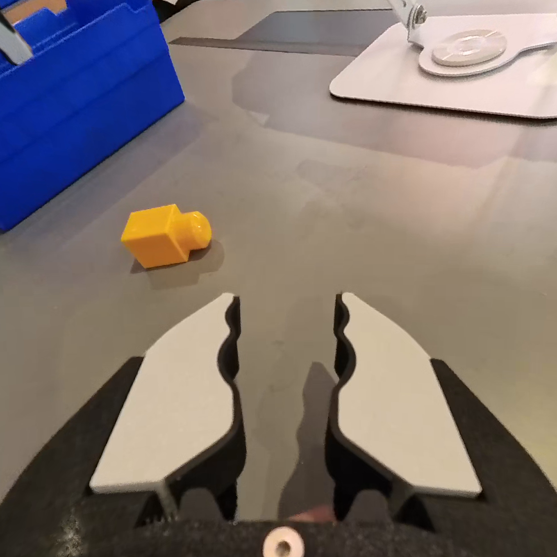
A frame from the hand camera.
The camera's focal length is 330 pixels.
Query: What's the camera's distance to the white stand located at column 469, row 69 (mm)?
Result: 313mm
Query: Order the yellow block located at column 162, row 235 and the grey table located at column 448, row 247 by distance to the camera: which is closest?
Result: The grey table
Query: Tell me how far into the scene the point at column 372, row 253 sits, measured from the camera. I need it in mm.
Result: 220mm
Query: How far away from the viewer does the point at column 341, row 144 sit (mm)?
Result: 309mm
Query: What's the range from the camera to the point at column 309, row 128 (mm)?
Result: 340mm
